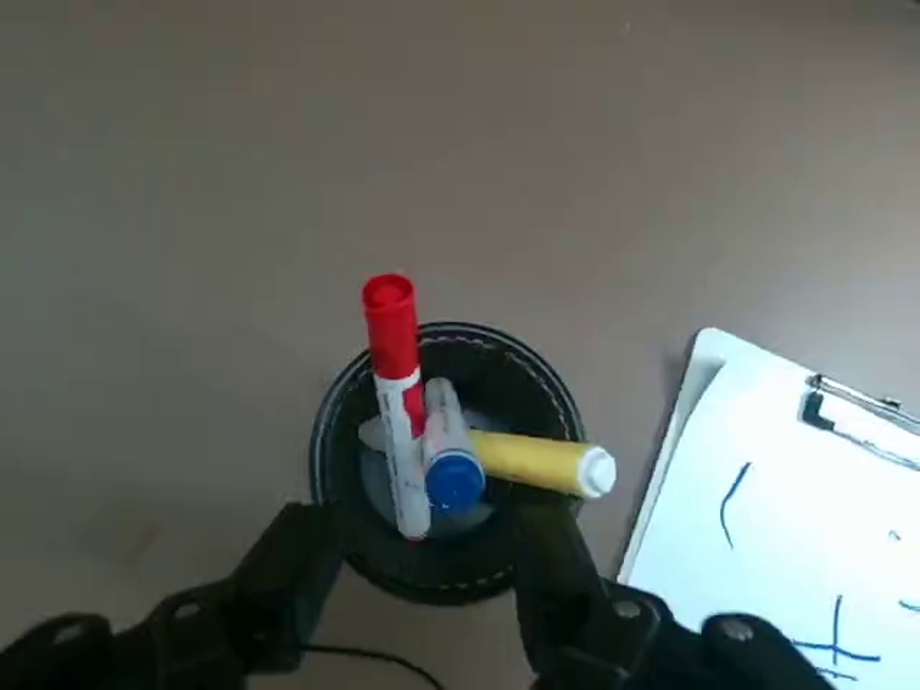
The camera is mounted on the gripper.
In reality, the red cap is 1.3 centimeters wide.
